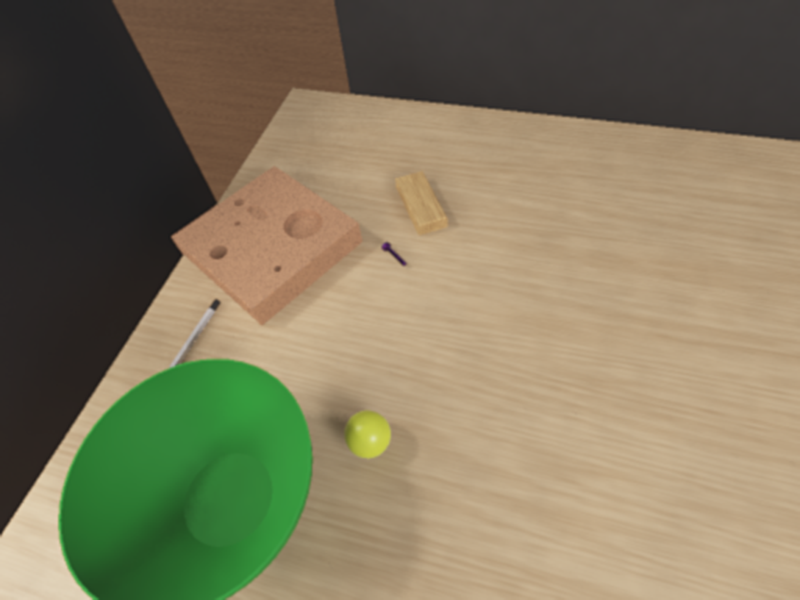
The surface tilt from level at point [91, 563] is 72°.
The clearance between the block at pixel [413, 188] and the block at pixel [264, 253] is 0.06 m.
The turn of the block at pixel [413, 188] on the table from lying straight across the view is 72°.
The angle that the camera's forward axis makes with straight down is 34°.
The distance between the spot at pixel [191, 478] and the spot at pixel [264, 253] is 0.23 m.
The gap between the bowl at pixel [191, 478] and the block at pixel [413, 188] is 0.25 m.
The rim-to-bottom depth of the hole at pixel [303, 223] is 0.01 m.
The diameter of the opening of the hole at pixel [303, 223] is 0.04 m.
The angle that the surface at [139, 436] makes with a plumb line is 29°.
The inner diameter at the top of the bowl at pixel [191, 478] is 0.18 m.
